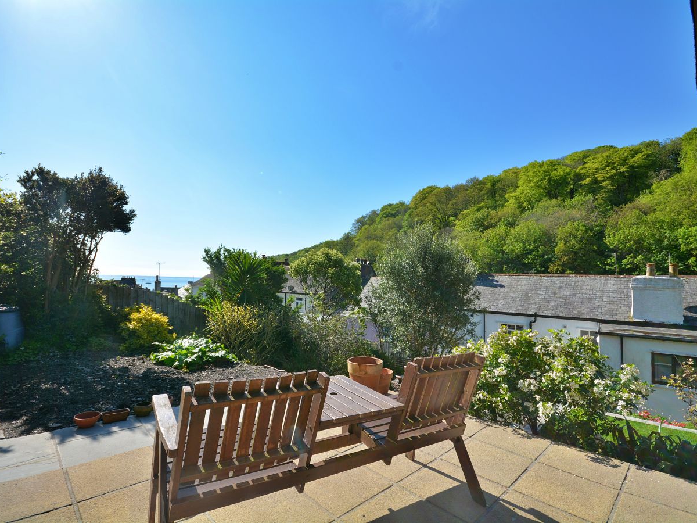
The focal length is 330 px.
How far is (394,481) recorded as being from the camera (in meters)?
2.38

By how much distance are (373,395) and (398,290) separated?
8471 millimetres

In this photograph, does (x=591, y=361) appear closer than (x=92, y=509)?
No

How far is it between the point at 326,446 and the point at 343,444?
14 centimetres

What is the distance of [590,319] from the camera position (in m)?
11.9

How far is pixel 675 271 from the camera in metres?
11.2

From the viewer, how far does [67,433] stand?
2968mm

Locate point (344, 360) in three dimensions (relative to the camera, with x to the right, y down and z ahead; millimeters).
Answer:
(-89, 2371, 7996)

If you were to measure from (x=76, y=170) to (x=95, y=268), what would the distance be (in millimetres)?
2300

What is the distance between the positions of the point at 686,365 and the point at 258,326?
22.5ft

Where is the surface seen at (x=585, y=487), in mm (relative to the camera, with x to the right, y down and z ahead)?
(1663, 1585, 2369)

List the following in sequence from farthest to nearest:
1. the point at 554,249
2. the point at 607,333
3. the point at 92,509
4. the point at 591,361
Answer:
the point at 554,249 → the point at 607,333 → the point at 591,361 → the point at 92,509

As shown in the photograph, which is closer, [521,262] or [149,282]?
[149,282]

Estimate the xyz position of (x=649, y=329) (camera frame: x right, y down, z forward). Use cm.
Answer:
(913, 207, 1025)

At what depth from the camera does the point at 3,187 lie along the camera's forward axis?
7352 millimetres

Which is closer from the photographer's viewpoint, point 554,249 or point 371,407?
point 371,407

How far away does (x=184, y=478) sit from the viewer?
136 centimetres

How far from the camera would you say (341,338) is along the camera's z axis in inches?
317

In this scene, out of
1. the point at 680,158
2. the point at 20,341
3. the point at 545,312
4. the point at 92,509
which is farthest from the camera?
the point at 680,158

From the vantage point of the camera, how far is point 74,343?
6478mm

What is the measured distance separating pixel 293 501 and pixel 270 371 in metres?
3.67

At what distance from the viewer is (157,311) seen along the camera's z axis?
874 cm

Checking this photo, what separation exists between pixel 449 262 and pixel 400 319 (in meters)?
2.35
